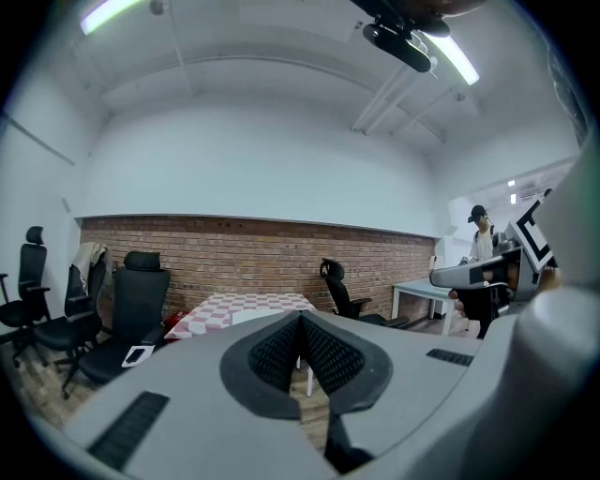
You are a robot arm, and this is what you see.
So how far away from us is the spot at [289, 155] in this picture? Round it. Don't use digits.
One hundred twenty-eight centimetres.
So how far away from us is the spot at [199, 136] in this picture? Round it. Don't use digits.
One hundred seven centimetres.
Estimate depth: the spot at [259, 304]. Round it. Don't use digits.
Ninety-six centimetres.
